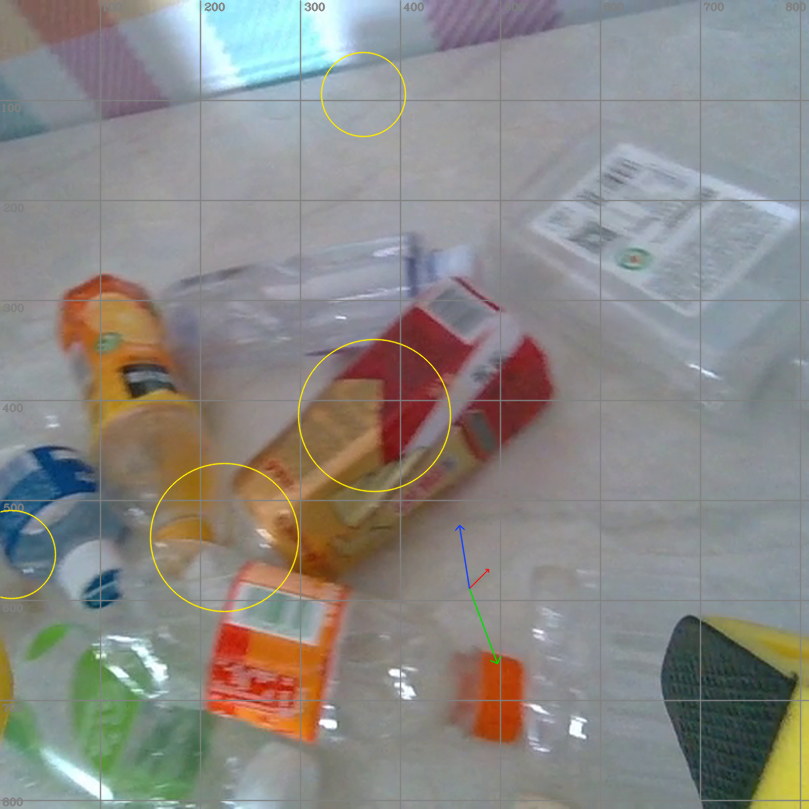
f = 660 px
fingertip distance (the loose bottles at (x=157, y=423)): 26 centimetres
